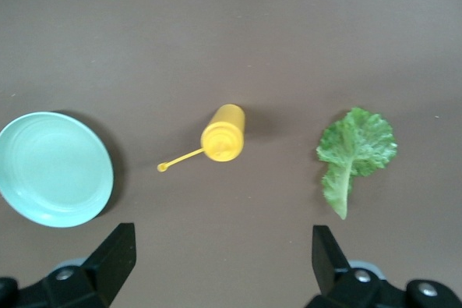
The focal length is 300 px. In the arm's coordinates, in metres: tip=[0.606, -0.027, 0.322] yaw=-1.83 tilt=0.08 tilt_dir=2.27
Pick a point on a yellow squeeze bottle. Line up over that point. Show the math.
Yellow squeeze bottle: pixel (223, 139)
Spot straight below the gripper: (243, 144)
Error right in the picture ≈ -0.022 m
Error up in the picture ≈ 0.008 m
Picture right, in the arm's axes = (cos(yaw), sin(yaw)) = (cos(-1.83), sin(-1.83)) = (-0.256, -0.967)
Picture up, in the arm's axes = (-sin(yaw), cos(yaw)) = (0.967, -0.256)
Move = error right · picture right + error up · picture up = -0.022 · (-0.256, -0.967) + 0.008 · (0.967, -0.256) = (0.013, 0.019) m
New position = tip + move = (0.606, -0.027) + (0.013, 0.019) = (0.619, -0.008) m
Length of the move = √(0.013² + 0.019²) = 0.023 m
Lined up before moving (within 0.02 m)? 0.023 ≥ 0.02, so no
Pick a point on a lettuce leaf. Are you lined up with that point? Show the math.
Lettuce leaf: pixel (357, 146)
Spot straight below the gripper: (243, 144)
Error right in the picture ≈ 0.171 m
Error up in the picture ≈ -0.036 m
Picture right, in the arm's axes = (cos(yaw), sin(yaw)) = (cos(-1.83), sin(-1.83)) = (-0.256, -0.967)
Picture up, in the arm's axes = (-sin(yaw), cos(yaw)) = (0.967, -0.256)
Move = error right · picture right + error up · picture up = 0.171 · (-0.256, -0.967) + (-0.036) · (0.967, -0.256) = (-0.079, -0.156) m
New position = tip + move = (0.606, -0.027) + (-0.079, -0.156) = (0.527, -0.183) m
Length of the move = √((-0.079)² + (-0.156)²) = 0.175 m
Lined up (within 0.02 m)? 0.175 ≥ 0.02, so no
